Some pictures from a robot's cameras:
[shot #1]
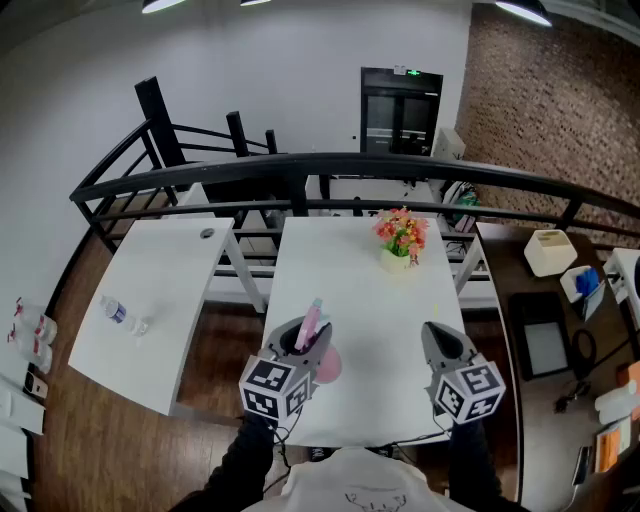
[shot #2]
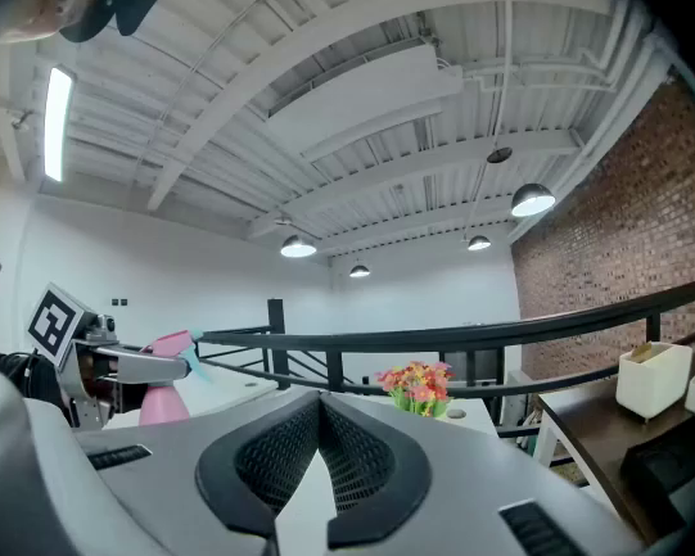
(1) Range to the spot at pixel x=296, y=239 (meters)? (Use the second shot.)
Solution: 2.51
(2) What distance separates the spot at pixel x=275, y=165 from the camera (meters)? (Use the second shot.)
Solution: 2.21
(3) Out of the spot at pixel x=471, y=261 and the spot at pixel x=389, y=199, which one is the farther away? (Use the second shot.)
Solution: spot at pixel x=471, y=261
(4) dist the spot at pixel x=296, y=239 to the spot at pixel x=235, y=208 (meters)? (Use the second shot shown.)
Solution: 1.40
